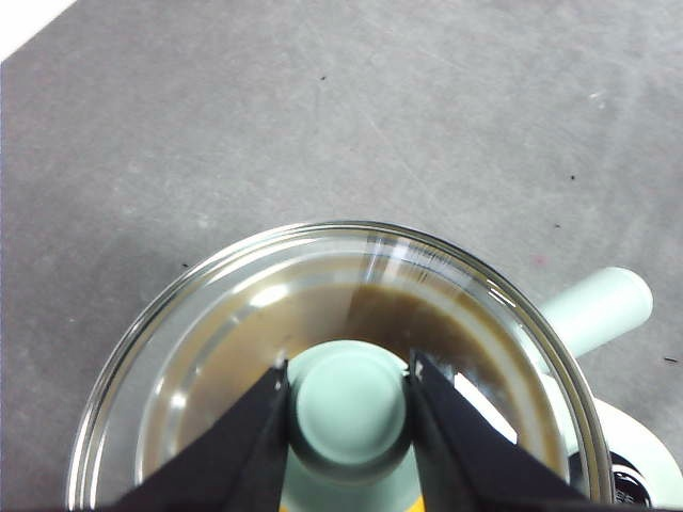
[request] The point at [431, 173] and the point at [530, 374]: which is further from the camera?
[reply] the point at [431, 173]
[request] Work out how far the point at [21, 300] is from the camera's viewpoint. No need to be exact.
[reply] approx. 36cm
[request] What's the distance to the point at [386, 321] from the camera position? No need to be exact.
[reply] approx. 18cm
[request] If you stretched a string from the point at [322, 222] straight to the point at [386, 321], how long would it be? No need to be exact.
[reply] approx. 4cm
